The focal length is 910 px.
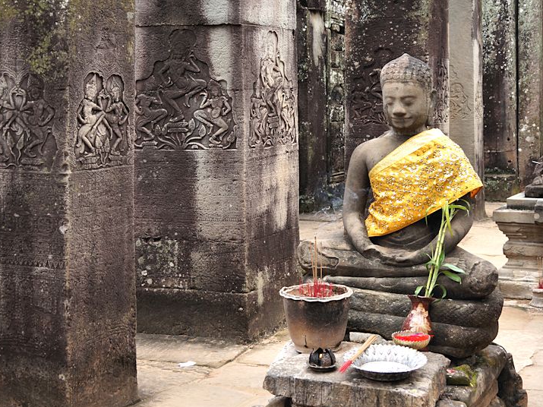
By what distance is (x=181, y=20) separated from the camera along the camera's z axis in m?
6.72

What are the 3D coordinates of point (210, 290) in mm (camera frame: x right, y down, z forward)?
(-461, 659, 6926)

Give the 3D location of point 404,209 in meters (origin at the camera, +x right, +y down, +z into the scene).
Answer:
(0.74, 0.03, 5.11)

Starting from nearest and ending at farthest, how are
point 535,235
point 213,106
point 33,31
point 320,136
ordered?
point 33,31 < point 213,106 < point 535,235 < point 320,136

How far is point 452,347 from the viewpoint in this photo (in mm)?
4798

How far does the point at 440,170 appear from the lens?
5.07 meters

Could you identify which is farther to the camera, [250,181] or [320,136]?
[320,136]

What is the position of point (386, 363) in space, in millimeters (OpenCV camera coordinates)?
(542, 750, 4297)

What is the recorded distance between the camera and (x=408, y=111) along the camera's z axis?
5.08m

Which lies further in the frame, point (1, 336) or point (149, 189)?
point (149, 189)

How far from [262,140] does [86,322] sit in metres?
2.45

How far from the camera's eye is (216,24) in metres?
6.63

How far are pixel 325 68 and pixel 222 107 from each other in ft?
24.8

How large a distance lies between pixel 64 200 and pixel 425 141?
201cm

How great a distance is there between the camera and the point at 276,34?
7.05 m

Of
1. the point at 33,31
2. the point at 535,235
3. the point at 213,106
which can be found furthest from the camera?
the point at 535,235

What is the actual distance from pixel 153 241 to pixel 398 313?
8.62ft

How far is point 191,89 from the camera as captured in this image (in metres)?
6.79

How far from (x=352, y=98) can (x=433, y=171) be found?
309 centimetres

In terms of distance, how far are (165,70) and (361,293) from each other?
2.66 m

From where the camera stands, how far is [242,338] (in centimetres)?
681

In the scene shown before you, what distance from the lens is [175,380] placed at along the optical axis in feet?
19.1
